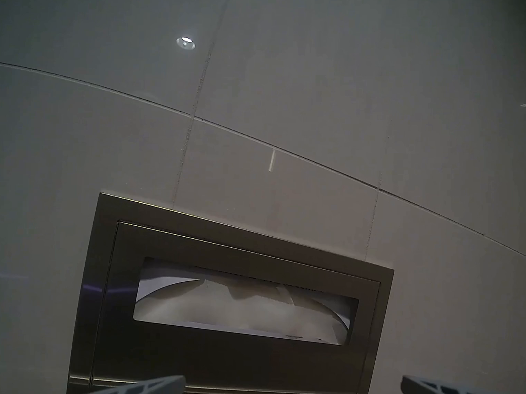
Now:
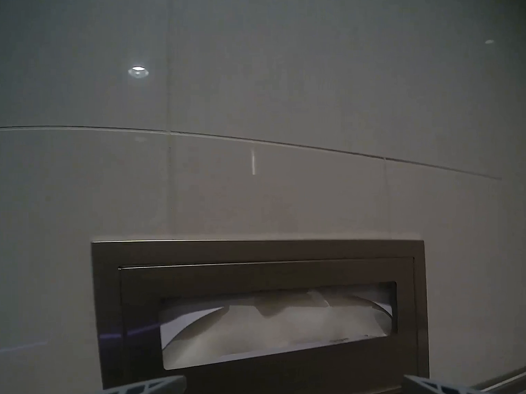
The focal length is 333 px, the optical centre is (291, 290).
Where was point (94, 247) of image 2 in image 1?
[101, 197]
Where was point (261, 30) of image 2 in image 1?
[300, 45]
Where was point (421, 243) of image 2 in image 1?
[392, 272]
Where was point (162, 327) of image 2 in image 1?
[141, 283]
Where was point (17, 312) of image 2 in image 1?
[18, 235]
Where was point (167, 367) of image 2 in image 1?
[136, 318]
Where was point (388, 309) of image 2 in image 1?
[346, 322]
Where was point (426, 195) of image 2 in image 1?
[408, 231]
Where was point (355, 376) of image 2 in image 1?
[300, 373]
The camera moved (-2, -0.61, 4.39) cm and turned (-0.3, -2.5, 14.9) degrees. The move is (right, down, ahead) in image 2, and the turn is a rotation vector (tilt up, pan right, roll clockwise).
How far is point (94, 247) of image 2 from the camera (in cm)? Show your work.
In image 1: (101, 197)
Lens distortion: too large to triangulate
Depth by eye ≈ 31.2 cm
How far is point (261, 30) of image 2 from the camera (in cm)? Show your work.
In image 1: (300, 45)
Lens distortion: too large to triangulate
Depth by eye ≈ 39.1 cm
